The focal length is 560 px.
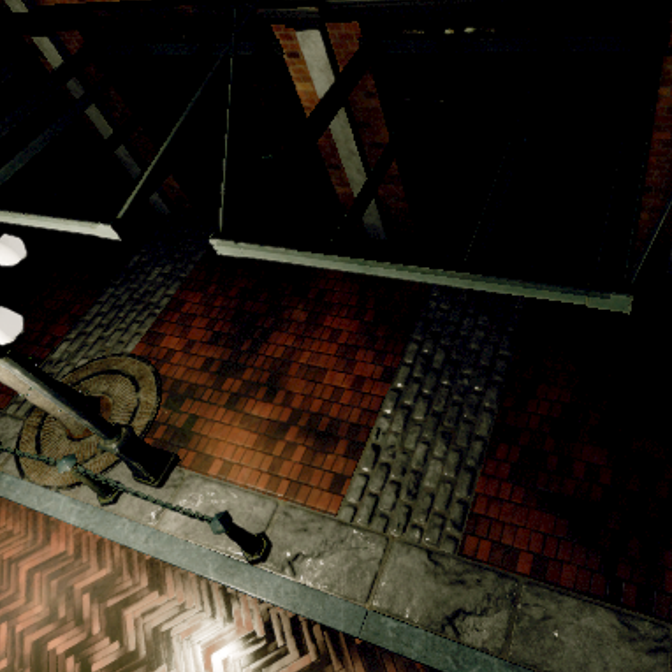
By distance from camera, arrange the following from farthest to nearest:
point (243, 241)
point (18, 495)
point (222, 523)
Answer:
point (18, 495) > point (222, 523) > point (243, 241)

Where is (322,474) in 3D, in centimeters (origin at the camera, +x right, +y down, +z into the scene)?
(-8, 144, 623)

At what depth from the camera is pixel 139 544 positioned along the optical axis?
642cm

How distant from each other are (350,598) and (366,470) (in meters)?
1.20

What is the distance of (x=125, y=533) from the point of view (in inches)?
258

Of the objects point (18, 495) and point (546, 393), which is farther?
point (18, 495)

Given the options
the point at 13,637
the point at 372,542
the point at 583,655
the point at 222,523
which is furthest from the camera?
the point at 13,637

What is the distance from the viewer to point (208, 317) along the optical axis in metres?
8.16

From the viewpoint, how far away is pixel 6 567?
698 cm

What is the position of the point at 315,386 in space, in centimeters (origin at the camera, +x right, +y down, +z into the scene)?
(-18, 57, 692)

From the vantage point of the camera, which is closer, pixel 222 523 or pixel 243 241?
pixel 243 241

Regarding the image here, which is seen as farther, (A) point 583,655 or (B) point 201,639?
(B) point 201,639

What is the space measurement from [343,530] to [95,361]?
4.42m

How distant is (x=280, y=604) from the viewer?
5579 mm

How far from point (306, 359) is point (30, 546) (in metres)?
3.61

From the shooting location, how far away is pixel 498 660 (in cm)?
472

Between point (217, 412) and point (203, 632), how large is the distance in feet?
7.56

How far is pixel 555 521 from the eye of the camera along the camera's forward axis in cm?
517

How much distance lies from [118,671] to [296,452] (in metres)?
2.48

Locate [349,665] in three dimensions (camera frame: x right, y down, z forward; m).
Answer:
(0.17, 2.87, 5.23)

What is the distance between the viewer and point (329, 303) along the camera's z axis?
7.62 m

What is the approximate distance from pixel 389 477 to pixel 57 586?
368 centimetres

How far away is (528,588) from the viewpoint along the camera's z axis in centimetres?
493
